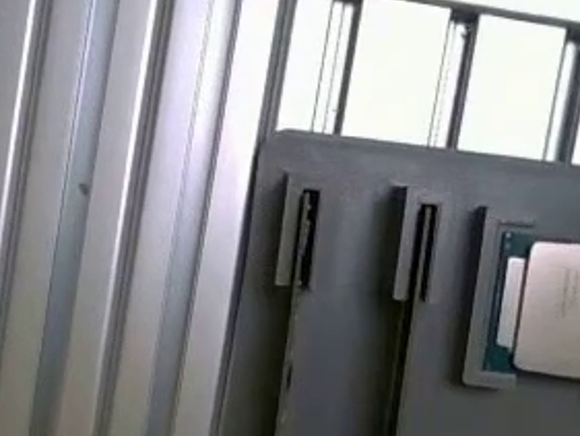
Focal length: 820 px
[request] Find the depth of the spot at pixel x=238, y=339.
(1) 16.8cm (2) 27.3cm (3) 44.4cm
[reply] (2)
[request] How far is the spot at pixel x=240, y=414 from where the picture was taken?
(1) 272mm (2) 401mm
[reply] (1)
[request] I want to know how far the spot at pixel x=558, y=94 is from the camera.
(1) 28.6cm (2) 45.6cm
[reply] (1)
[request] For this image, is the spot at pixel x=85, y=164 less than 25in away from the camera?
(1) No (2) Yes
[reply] (2)
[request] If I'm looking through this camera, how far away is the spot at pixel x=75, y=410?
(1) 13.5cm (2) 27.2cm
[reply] (2)
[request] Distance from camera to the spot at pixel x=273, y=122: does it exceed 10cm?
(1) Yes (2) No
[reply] (1)
